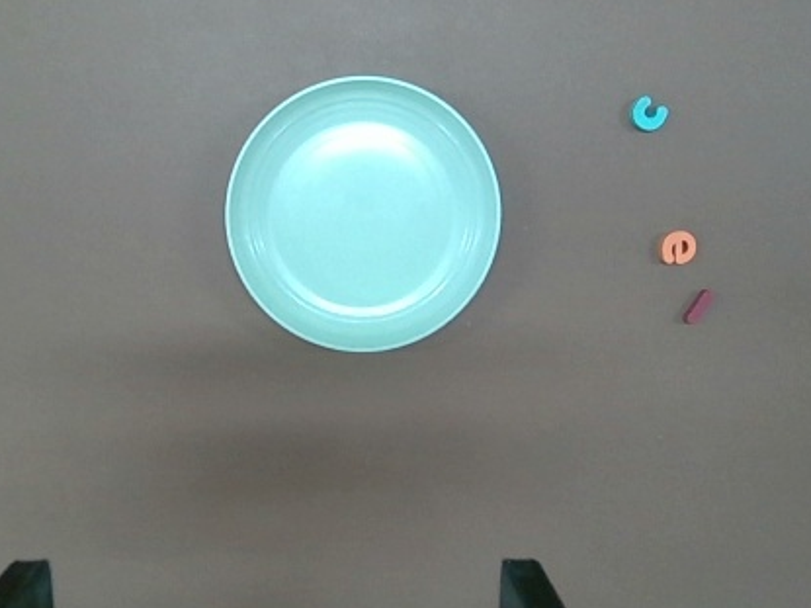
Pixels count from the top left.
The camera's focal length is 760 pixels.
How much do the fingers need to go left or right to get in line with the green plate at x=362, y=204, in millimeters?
That's 36 mm to the right.
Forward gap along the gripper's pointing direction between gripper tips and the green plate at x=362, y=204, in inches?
Estimated 15.8 in.
